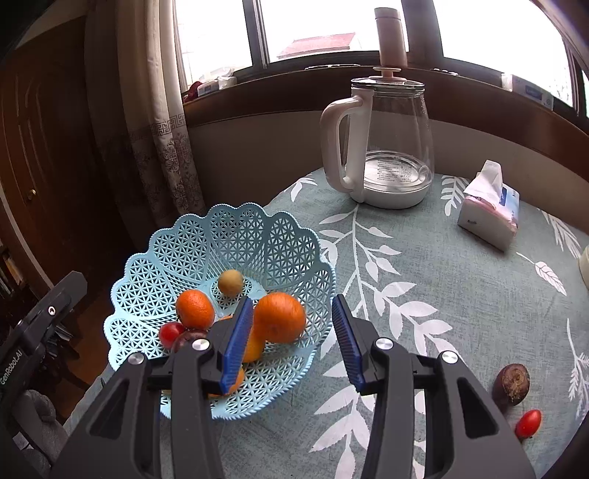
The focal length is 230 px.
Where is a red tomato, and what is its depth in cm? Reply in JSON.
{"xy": [171, 334], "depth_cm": 17.1}
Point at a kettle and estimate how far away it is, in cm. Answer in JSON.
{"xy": [383, 147], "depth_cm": 28.0}
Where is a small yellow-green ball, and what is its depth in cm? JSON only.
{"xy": [230, 282], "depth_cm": 21.4}
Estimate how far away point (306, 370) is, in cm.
11.6
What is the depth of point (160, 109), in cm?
59.5
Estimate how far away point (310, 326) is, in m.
0.16
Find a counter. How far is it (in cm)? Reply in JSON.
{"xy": [442, 295], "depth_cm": 18.9}
